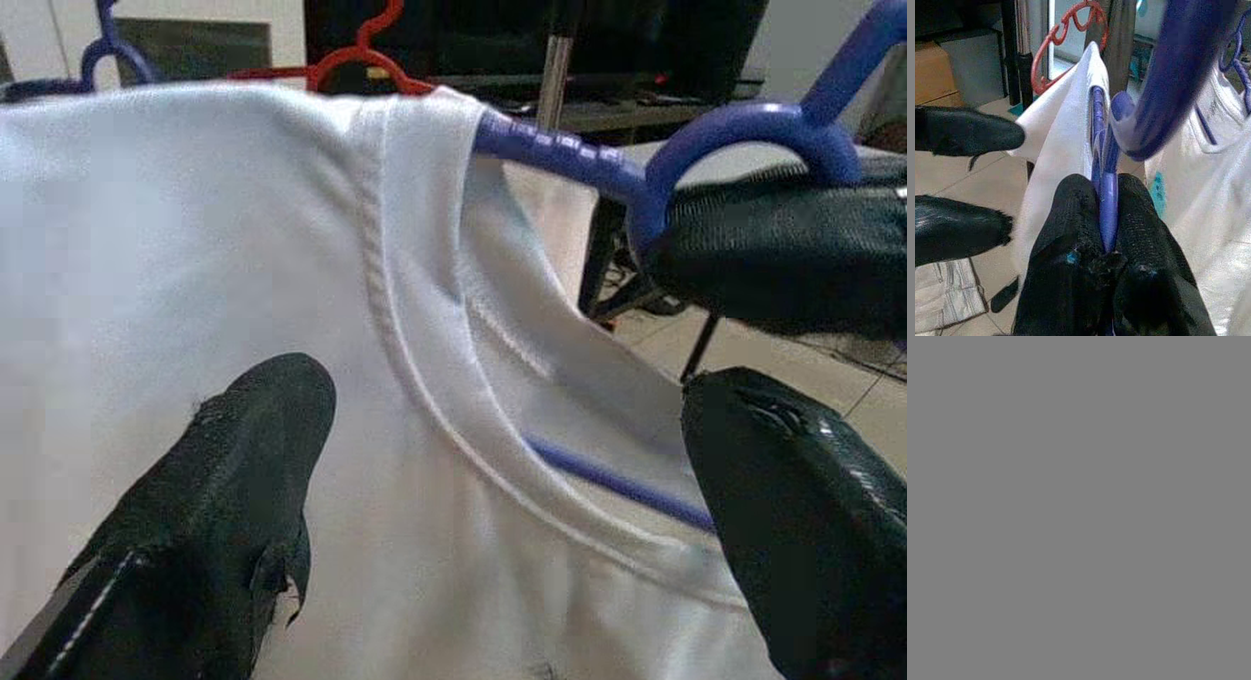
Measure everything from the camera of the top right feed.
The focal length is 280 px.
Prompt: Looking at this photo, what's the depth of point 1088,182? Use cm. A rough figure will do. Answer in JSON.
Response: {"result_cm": 8}

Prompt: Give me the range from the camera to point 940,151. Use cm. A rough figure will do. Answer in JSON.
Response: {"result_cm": 17}

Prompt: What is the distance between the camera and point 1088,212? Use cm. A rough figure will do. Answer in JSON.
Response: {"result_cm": 7}

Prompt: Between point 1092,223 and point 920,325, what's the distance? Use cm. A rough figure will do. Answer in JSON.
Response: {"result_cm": 97}

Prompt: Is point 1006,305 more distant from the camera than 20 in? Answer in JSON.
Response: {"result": true}

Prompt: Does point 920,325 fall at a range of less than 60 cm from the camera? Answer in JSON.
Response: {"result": false}

